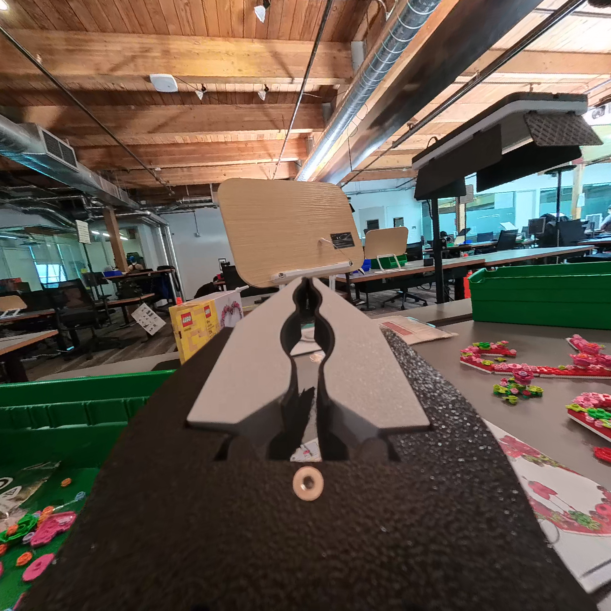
Give me the depth of the surface at (71, 9). Use cm. Use a full sentence. The estimated depth of the surface at (71, 9) from the camera is 234 cm.
Find how much deeper the surface at (230, 56) is than the surface at (151, 415) in this image. Use cm. Use a full sentence. The depth offset of the surface at (230, 56) relative to the surface at (151, 415) is 279 cm.
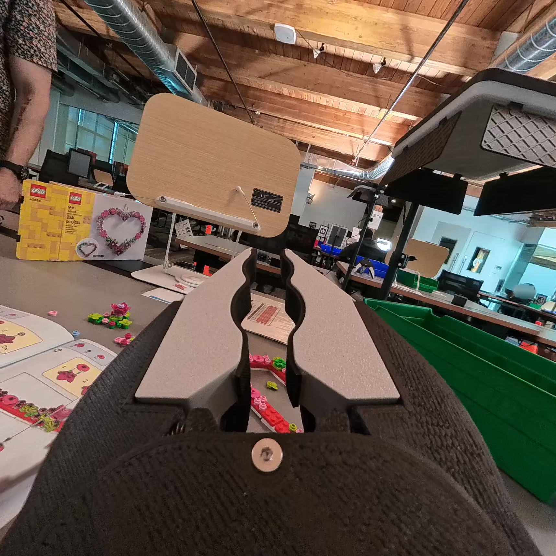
Give me the depth of the surface at (417, 392). Use cm. Use a full sentence. The estimated depth of the surface at (417, 392) from the camera is 7 cm.
Find how much deeper the surface at (400, 114) is than the surface at (516, 454) in this image. Use cm. Use a full sentence. The depth offset of the surface at (400, 114) relative to the surface at (516, 454) is 377 cm.
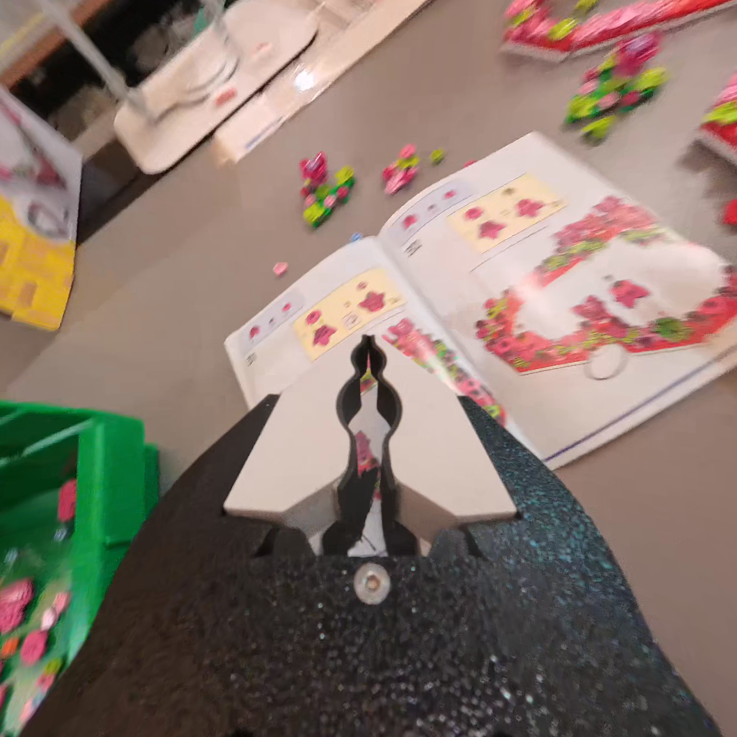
Give me the depth of the surface at (692, 171). Use cm. Use a full sentence. The estimated depth of the surface at (692, 171) from the camera is 17 cm.
Find how much deeper the surface at (651, 612) is than the surface at (252, 415) in this image. Use cm. Use a full sentence. The depth offset of the surface at (651, 612) relative to the surface at (252, 415) is 3 cm.
